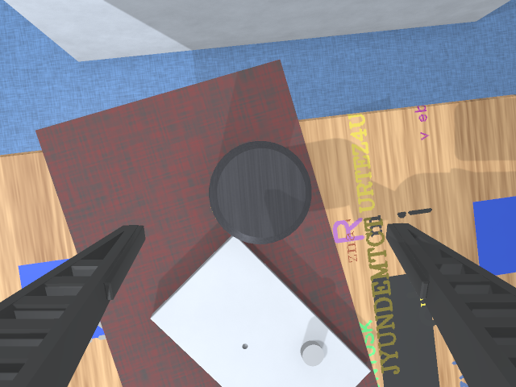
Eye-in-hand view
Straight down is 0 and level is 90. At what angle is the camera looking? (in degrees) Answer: 6°.
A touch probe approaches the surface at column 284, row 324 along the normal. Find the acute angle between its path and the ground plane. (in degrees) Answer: 90°.
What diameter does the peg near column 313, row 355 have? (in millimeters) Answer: 17 mm.
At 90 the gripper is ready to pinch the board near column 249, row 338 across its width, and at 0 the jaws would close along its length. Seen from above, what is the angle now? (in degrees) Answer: 46°.
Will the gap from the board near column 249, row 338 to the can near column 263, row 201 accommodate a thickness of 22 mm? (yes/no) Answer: No.
